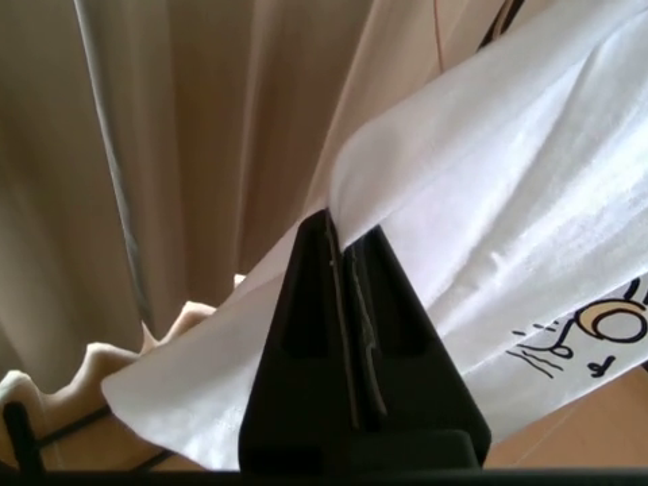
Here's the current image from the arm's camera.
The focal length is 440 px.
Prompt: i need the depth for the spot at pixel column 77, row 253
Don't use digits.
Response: Twenty-nine inches

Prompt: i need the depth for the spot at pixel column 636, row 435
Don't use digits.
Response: Fifty-three inches

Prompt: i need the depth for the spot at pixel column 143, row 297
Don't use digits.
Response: Thirty-six inches

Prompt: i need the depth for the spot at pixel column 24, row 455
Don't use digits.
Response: Thirty-five inches

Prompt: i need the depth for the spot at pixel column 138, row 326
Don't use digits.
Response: Thirty-nine inches

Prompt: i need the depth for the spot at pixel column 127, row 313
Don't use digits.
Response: Thirty-seven inches

